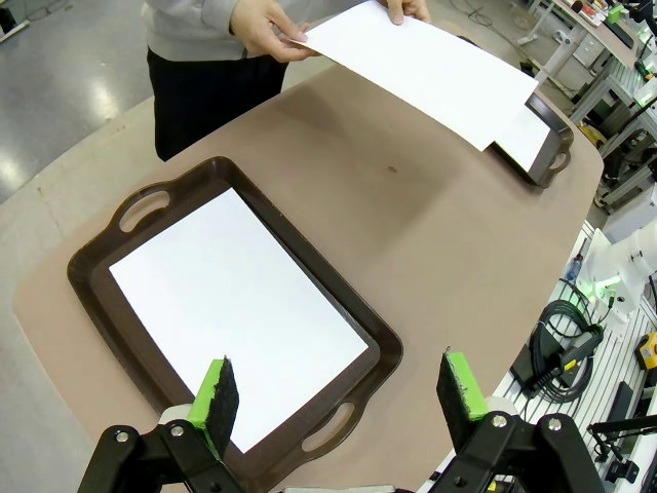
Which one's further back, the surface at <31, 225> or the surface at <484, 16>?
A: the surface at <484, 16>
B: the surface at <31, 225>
A
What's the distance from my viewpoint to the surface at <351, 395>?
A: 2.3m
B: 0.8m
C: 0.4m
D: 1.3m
C
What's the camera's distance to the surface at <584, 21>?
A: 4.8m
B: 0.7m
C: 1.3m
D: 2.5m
C
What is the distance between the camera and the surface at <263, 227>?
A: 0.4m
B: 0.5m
B
